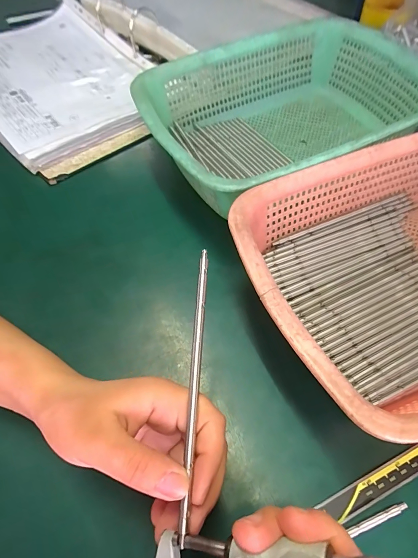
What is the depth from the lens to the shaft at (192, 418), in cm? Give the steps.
Opposite edges: (205, 249), (182, 549)
True span parallel to the image plane ≈ 17.4 cm
Span in pixels = sqrt((205 - 182)^2 + (549 - 249)^2) = 301 px
Focal length ≈ 320 px
Depth = focal length * true span / span in pixels = 320 * 17.4 / 301 = 18.5 cm
